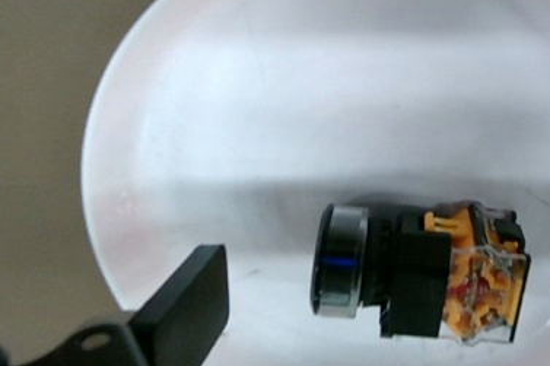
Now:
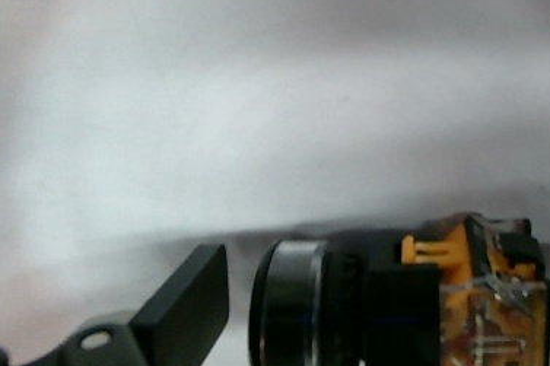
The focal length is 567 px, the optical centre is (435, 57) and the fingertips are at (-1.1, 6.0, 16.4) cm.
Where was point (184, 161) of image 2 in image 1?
[267, 132]
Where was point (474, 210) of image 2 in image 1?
[476, 199]
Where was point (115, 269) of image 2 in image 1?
[199, 207]
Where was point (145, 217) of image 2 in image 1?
[228, 171]
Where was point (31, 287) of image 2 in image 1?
[135, 215]
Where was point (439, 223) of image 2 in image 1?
[450, 206]
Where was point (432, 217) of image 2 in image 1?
[445, 201]
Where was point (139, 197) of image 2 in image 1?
[227, 155]
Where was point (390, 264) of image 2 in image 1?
[416, 230]
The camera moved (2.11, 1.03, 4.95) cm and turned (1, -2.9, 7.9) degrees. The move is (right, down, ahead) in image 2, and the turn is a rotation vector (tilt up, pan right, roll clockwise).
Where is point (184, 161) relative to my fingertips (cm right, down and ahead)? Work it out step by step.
Match in image 1: (267, 132)
Lens distortion: small
Without the rotation = (267, 132) rotated by (-1, 2.9, -7.9) degrees = (310, 161)
Disparity in x = 310 - 184 = 126 px
Pixels from centre = 310 - 435 = -125 px
Depth = (focal length × move right - pixels from centre × move ahead) / disparity = (567 × 2.11 - (-125) × 4.95) / 126 = (1196.37 - (-618.75)) / 126 = 1815.12 / 126 = 14.4 cm
Right of the camera = (x - centre x) × depth / focal length = (184 - 435) × 14.4 / 567 = -6.4 cm
Down from the camera = (y - centre y) × depth / focal length = (161 - 57) × 14.4 / 567 = 2.6 cm
Offset = (right, down, depth) - fingertips = (-6.4, 2.6, 14.4) - (-1.1, 6.0, 16.4) = (-5.3, -3.4, -2.0) cm
Between the fingers? no
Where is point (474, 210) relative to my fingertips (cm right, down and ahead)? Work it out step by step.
Match in image 1: (476, 199)
Lens distortion: small
Without the rotation = (476, 199) rotated by (-1, 2.9, -7.9) degrees = (525, 201)
Disparity in x = 525 - 474 = 51 px
Pixels from centre = 525 - 435 = 90 px
Depth = (focal length × move right - pixels from centre × move ahead) / disparity = (567 × 2.11 - 90 × 4.95) / 51 = (1196.37 - 445.5) / 51 = 750.87 / 51 = 14.7 cm
Right of the camera = (x - centre x) × depth / focal length = (474 - 435) × 14.7 / 567 = 1.0 cm
Down from the camera = (y - centre y) × depth / focal length = (210 - 57) × 14.7 / 567 = 4.0 cm
Offset = (right, down, depth) - fingertips = (1.0, 4.0, 14.7) - (-1.1, 6.0, 16.4) = (2.1, -2.0, -1.7) cm
Between the fingers? no
